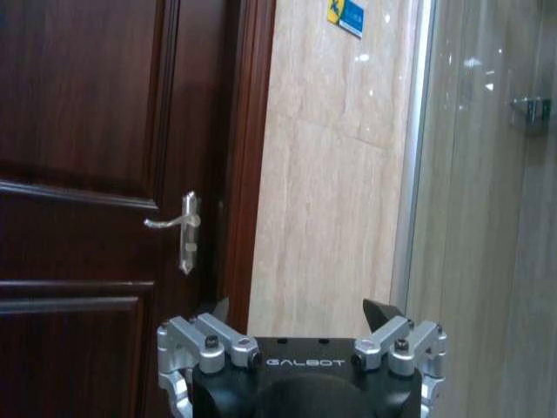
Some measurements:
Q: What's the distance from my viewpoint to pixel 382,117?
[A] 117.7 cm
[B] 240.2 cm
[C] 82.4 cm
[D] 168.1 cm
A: C
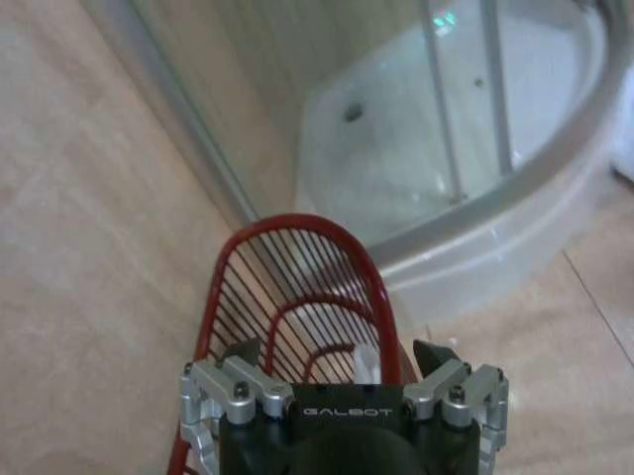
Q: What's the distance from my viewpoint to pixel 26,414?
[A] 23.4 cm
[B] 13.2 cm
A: A
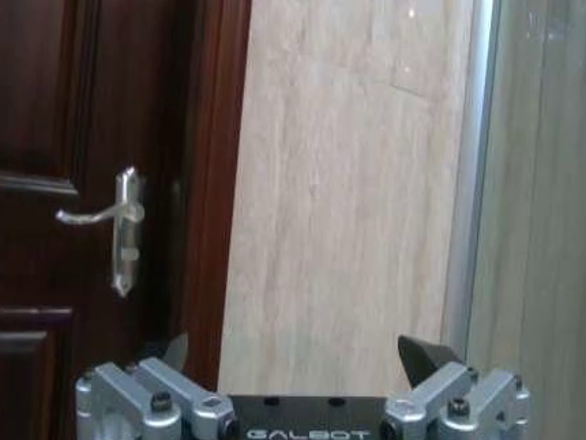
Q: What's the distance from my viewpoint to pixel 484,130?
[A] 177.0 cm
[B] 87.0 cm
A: B
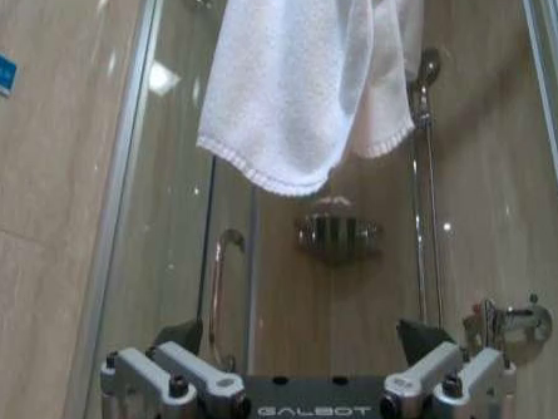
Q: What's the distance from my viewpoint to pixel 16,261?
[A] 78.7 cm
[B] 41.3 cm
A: A
